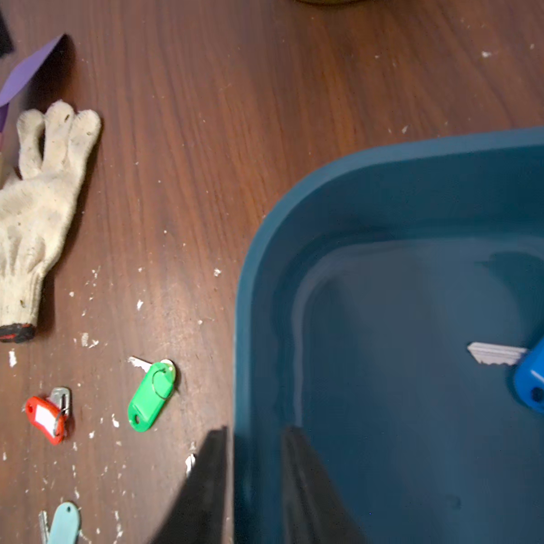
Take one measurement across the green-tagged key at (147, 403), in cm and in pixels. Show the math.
True size ~ 5.0 cm
Opposite edges: (133, 428), (171, 361)
Size in the image = sqrt((171 - 133)**2 + (428 - 361)**2) = 77 px
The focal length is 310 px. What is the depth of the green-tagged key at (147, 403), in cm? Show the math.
Distance = focal length * true size / size in the image = 310 * 5.0 / 77 = 20.1 cm
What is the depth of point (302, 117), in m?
0.199
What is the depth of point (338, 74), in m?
0.195
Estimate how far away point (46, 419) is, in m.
0.228
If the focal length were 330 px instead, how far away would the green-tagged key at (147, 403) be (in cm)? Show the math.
Distance = focal length * true size / size in the image = 330 * 5.0 / 77 = 21.4 cm
